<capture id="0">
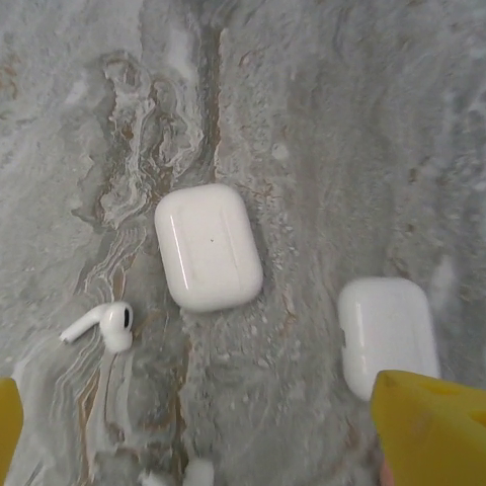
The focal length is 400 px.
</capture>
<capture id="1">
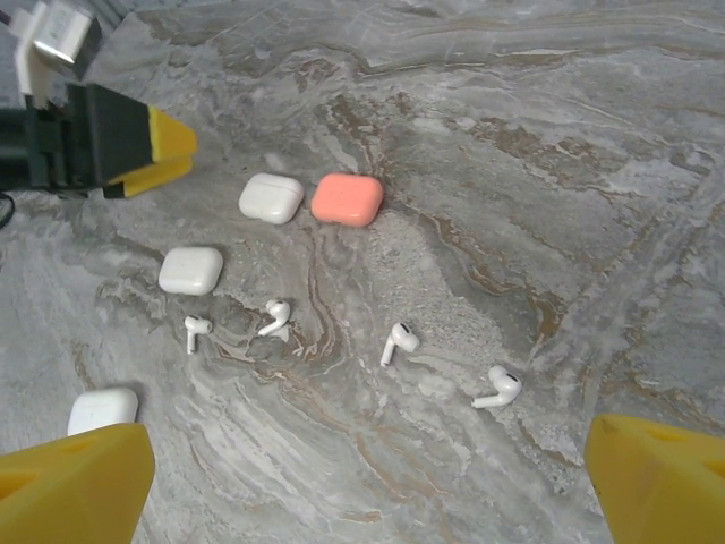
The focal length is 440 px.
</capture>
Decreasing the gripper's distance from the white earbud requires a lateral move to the right.
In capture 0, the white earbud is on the left.
